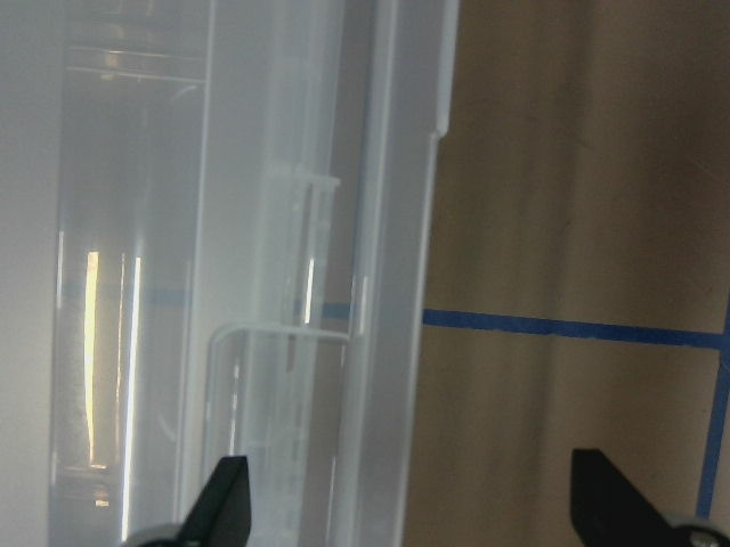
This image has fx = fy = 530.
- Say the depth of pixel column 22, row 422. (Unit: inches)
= 12
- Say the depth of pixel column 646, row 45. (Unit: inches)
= 13
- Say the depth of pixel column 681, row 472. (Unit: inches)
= 14
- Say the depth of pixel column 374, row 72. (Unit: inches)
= 12
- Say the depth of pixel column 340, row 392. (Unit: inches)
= 13
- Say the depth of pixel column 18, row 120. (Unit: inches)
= 11
